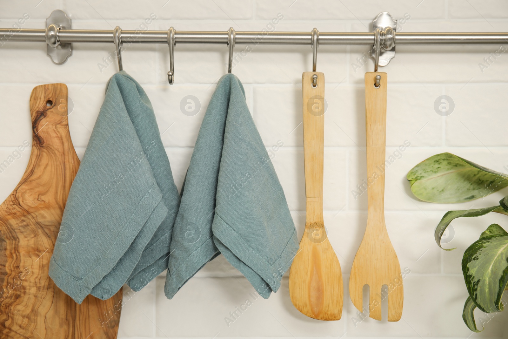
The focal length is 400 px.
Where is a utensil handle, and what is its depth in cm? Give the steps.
Pixel: (314, 142)
Endpoints: (313, 71), (314, 221)
Apparent size = √((314 - 313)² + (221 - 71)²) = 150 px
Physical size ≈ 18.4 cm
Distance from the camera = focal length · physical size / apparent size = 400 · 18.4 / 150 = 49.1 cm
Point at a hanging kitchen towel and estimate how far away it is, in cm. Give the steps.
Pixel: (118, 201)
Endpoints: (98, 297), (138, 85)
Apparent size = √((138 - 98)² + (297 - 85)²) = 216 px
Physical size ≈ 24.2 cm
Distance from the camera = focal length · physical size / apparent size = 400 · 24.2 / 216 = 44.8 cm
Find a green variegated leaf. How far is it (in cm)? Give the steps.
Pixel: (456, 215)
Endpoints: (434, 233), (498, 205)
Apparent size = √((498 - 434)² + (233 - 205)²) = 70 px
Physical size ≈ 8.1 cm
Distance from the camera = focal length · physical size / apparent size = 400 · 8.1 / 70 = 46.3 cm
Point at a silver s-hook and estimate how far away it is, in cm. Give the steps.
Pixel: (171, 55)
Endpoints: (171, 27), (171, 84)
Apparent size = 84 - 27 = 57 px
Physical size ≈ 7.0 cm
Distance from the camera = focal length · physical size / apparent size = 400 · 7.0 / 57 = 49.1 cm
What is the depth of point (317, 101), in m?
0.49
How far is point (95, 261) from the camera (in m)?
0.44
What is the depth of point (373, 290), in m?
0.50
